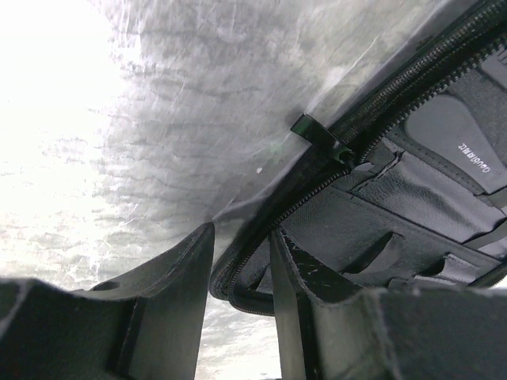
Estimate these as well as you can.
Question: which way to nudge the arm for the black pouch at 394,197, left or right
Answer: That's right.

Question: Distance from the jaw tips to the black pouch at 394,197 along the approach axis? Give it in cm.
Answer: About 2 centimeters along the axis.

